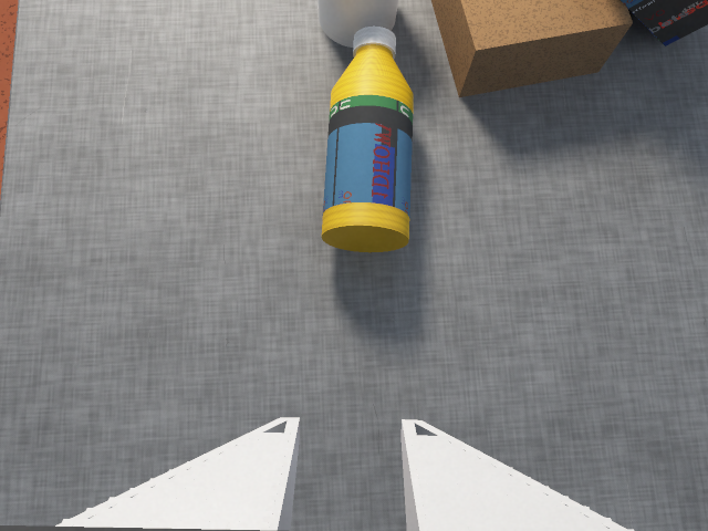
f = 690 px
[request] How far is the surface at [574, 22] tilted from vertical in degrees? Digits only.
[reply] 90
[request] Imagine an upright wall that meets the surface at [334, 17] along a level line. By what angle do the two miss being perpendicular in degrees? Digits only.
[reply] 89
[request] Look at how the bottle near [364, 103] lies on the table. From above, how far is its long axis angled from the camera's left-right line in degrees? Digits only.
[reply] 87
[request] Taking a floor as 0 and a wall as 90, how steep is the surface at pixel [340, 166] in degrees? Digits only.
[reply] 42
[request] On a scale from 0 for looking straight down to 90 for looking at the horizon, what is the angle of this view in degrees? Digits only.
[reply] 16
